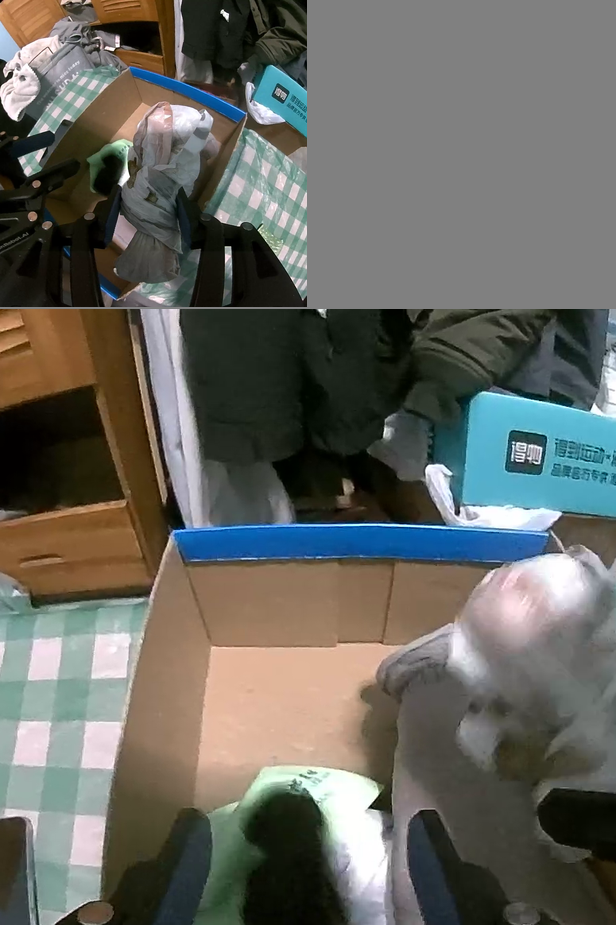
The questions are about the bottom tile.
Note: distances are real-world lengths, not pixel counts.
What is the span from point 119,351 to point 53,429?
18.55 inches

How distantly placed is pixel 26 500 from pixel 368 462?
667 millimetres

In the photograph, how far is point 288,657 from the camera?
345 millimetres

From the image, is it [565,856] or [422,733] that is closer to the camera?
[565,856]

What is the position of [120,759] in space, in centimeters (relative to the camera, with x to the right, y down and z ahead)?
(-7.8, 5.7, 18.5)

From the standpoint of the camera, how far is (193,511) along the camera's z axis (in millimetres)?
684

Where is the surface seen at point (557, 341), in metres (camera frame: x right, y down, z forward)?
(0.301, -0.353, 0.477)

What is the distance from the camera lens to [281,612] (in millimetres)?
323

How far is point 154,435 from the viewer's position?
689mm

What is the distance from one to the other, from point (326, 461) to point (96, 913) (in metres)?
0.867

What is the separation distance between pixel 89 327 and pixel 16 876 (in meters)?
0.605

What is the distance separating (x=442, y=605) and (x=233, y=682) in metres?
0.151

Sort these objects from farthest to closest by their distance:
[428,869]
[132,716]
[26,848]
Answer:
[26,848], [132,716], [428,869]

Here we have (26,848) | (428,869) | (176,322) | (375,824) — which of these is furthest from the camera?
(176,322)

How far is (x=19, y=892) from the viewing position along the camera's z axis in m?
0.237

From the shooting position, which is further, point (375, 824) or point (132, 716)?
point (375, 824)

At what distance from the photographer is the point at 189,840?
100mm

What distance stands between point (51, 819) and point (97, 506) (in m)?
0.556

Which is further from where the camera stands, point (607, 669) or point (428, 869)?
point (607, 669)

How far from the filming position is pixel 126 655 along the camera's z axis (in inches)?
13.88

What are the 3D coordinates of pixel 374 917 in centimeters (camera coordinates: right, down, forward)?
(3.3, 14.2, 19.9)

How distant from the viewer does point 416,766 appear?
22.2cm

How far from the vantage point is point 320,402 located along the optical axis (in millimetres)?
534
